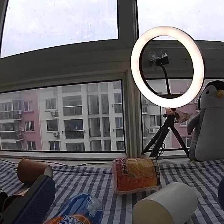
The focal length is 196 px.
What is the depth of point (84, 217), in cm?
25.3
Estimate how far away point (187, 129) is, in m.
0.694
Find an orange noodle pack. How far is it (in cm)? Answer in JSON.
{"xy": [136, 174], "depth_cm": 41.2}
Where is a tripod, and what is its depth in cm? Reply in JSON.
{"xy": [166, 72], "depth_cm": 67.4}
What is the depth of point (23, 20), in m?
0.725
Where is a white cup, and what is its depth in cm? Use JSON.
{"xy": [165, 212], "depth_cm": 24.7}
